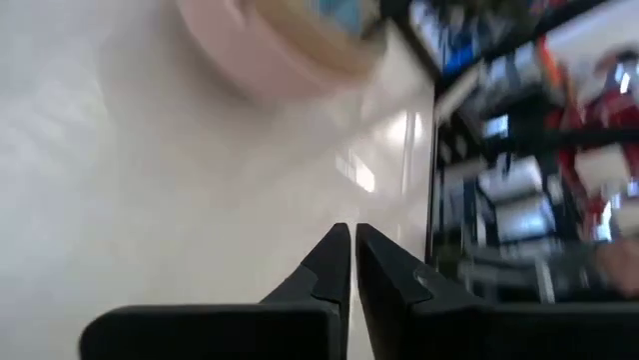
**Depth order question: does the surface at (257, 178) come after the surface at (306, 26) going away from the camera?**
Yep

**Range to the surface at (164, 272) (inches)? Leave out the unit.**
7.7

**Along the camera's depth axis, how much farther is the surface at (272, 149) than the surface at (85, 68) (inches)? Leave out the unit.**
4.2

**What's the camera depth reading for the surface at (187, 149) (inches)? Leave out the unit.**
9.2

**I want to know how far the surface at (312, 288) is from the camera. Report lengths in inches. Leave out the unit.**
2.5

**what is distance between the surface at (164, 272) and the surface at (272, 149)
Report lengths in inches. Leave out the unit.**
5.7

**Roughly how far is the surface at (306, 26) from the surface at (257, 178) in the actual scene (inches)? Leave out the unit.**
5.2

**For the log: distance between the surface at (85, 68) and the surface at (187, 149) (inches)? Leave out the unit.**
3.0

